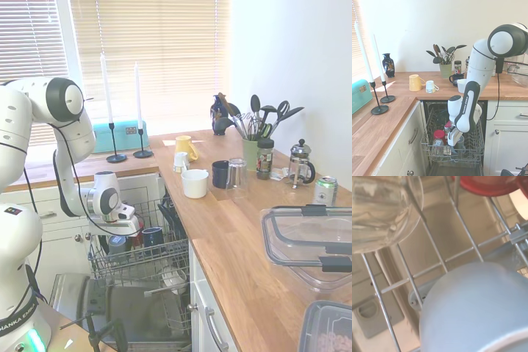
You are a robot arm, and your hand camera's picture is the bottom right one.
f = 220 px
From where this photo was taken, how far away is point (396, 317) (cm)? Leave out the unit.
42.9
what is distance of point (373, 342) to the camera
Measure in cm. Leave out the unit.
41.7
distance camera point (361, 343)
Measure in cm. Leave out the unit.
41.4
